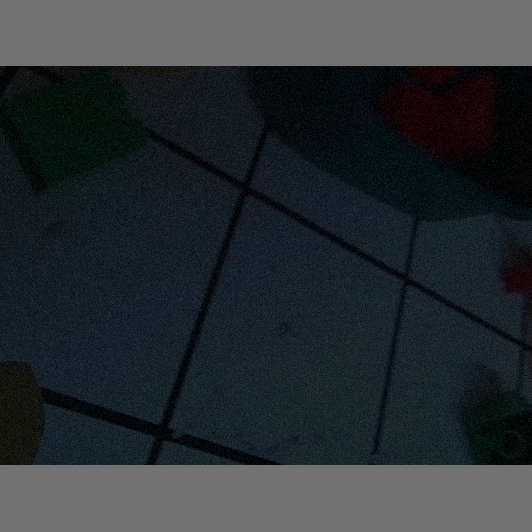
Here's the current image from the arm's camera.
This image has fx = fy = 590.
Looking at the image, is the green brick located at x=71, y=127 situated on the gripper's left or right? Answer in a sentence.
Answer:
In this image, the green brick located at x=71, y=127 sits on the gripper's left.
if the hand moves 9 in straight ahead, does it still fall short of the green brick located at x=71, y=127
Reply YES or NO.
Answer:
NO
